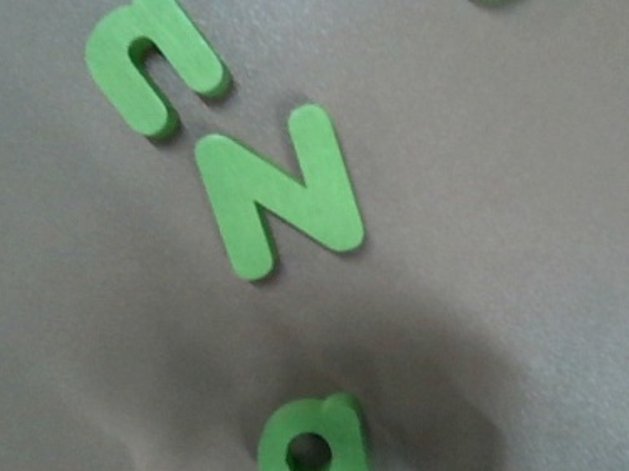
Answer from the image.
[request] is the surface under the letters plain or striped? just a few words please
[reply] plain, no stripes
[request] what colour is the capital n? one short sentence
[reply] the capital n is green.
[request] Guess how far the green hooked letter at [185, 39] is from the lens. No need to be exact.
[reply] 5 in.
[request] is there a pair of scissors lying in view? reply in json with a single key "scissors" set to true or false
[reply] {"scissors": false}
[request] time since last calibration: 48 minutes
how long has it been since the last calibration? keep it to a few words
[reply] 48 minutes
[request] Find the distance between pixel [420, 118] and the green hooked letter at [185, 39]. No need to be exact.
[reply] 2 in.
